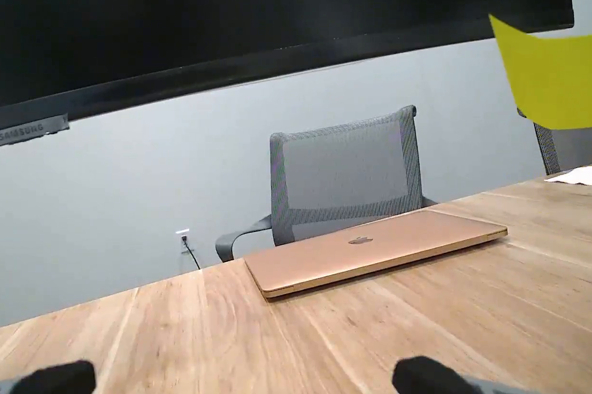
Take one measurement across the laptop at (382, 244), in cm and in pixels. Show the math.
Physical size ≈ 30.6 cm
Edge pixels: (254, 278), (476, 220)
Size in pixels = sqrt((476 - 254)^2 + (278 - 220)^2) = 229 px
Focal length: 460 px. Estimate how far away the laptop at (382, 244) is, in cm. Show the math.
Depth = focal length * physical size / size in pixels = 460 * 30.6 / 229 = 61.5 cm
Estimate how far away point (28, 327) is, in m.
0.63
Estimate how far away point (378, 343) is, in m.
0.37
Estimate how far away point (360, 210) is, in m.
1.33
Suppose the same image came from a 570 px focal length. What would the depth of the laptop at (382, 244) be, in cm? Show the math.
Depth = focal length * physical size / size in pixels = 570 * 30.6 / 229 = 76.2 cm
